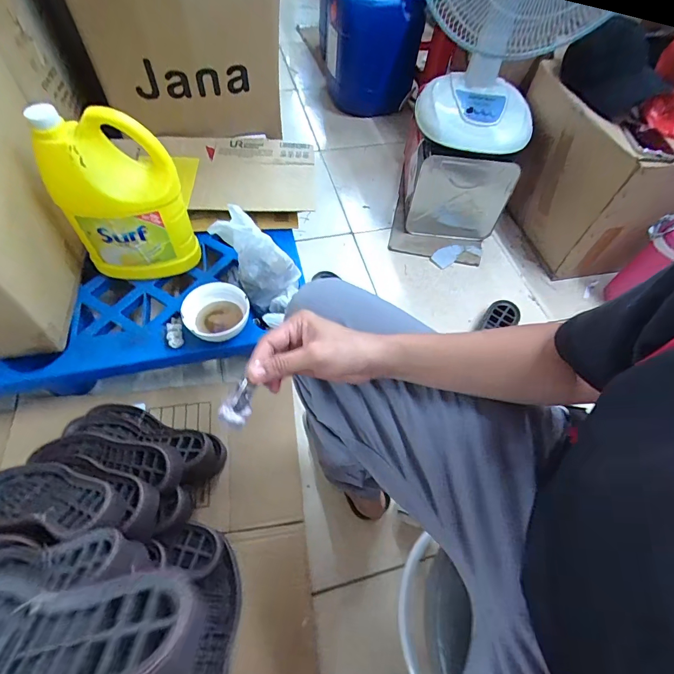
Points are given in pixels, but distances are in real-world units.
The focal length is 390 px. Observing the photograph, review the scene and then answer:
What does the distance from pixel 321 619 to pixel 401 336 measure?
1.696 feet

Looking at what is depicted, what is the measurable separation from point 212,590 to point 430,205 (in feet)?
3.118

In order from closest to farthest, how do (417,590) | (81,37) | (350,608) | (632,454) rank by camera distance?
1. (632,454)
2. (417,590)
3. (350,608)
4. (81,37)

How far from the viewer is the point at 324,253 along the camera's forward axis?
106.3cm

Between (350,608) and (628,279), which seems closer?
(350,608)

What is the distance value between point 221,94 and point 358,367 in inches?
33.13

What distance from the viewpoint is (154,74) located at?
0.800m

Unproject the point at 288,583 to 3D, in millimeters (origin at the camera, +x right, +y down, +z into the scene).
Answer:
(-78, 398, 625)

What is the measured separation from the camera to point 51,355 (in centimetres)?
66.0

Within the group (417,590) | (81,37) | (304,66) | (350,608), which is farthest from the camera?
(304,66)

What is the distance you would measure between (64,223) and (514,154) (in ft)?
3.140

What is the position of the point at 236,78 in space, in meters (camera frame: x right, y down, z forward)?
(-0.220, -0.566, 0.850)

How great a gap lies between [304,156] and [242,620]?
93.8 centimetres

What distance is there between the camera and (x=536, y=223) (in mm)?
1116

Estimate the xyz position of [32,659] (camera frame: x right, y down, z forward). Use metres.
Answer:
(-0.217, 0.230, 0.277)

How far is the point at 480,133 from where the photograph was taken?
90.6 cm

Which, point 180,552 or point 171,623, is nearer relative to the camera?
point 171,623

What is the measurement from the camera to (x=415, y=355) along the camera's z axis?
0.348m

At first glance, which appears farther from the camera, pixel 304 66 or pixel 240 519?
pixel 304 66

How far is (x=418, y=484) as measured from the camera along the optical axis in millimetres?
385

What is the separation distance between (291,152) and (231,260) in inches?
13.14

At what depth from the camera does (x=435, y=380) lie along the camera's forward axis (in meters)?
0.363

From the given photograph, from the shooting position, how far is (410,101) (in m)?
1.430
